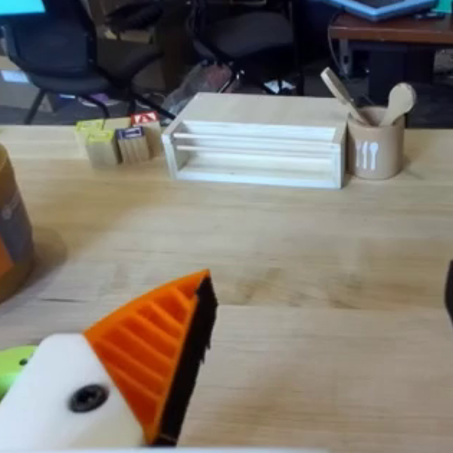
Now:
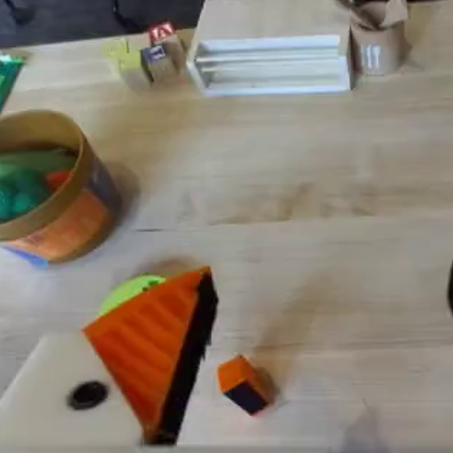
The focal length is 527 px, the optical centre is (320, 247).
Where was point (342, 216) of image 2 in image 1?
[318, 306]
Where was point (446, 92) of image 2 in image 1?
[448, 200]
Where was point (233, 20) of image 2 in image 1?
[222, 107]
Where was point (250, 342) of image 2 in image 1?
out of view
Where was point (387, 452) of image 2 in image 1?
out of view
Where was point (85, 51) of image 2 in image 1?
[57, 133]
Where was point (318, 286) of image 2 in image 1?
[273, 387]
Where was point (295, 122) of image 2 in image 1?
[273, 211]
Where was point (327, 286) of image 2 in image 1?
[286, 388]
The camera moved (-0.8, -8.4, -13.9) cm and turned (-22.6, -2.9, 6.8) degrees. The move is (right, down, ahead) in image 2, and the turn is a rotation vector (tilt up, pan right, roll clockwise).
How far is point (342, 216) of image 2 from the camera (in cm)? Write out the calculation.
Match in image 1: (318, 306)
Lens distortion: small
Corrected for the turn = (318, 306) rotated by (22.6, 2.9, -6.8) degrees = (340, 92)
Parallax in y = 92 − 216 = -124 px
Pixels from centre = 92 − 247 = -155 px
Depth = (focal length × move down − pixels from centre × move ahead) ÷ parallax = (527 × (-8.4) − (-155) × (-13.9)) ÷ (-124) = (-4426.8 − 2154.5) ÷ (-124) = -6581.3 ÷ (-124) = 53.1 cm
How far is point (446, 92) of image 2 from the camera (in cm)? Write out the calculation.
Match in image 1: (448, 200)
Lens distortion: small
Corrected for the turn = (448, 200) rotated by (22.6, 2.9, -6.8) degrees = (475, -52)
Parallax in y = -52 − 92 = -144 px
Pixels from centre = -52 − 247 = -299 px
Depth = (focal length × move down − pixels from centre × move ahead) ÷ parallax = (527 × (-8.4) − (-299) × (-13.9)) ÷ (-144) = (-4426.8 − 4156.1) ÷ (-144) = -8582.9 ÷ (-144) = 59.6 cm
